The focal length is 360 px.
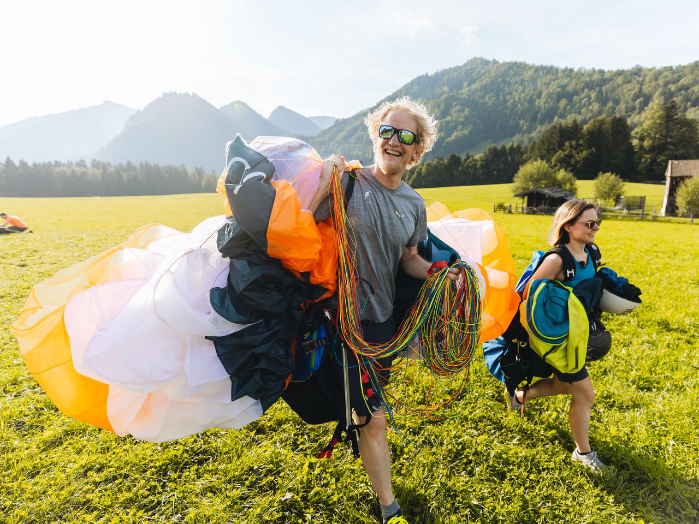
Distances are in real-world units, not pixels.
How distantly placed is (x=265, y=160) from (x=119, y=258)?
127cm

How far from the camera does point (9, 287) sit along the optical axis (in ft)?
22.6

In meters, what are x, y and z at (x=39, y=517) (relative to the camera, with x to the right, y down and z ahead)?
(-2.07, 1.71, 2.38)

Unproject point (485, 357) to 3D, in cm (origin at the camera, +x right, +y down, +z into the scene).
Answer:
(134, 94, 350)

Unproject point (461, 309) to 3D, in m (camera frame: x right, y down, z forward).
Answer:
(0.82, 0.34, 2.59)

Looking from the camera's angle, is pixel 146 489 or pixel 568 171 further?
pixel 568 171

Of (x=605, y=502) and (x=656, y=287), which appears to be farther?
(x=656, y=287)

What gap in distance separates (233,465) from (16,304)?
5776 millimetres

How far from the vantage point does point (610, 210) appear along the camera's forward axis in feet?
130

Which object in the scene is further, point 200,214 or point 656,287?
point 200,214

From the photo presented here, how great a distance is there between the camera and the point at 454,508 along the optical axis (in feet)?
8.40

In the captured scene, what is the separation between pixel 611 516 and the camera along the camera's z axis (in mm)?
2480

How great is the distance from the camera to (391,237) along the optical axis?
240cm

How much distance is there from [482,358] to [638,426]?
162 centimetres

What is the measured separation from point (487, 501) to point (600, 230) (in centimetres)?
2260

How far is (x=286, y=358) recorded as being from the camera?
6.95ft

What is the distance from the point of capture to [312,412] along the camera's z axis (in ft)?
8.44

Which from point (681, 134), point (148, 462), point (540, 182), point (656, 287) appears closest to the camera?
point (148, 462)

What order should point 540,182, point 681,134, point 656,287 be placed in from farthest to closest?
1. point 681,134
2. point 540,182
3. point 656,287

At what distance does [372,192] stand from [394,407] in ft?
6.95

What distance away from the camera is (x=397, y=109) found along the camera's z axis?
2479mm

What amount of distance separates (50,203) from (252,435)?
47.2 meters

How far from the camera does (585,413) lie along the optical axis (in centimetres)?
279
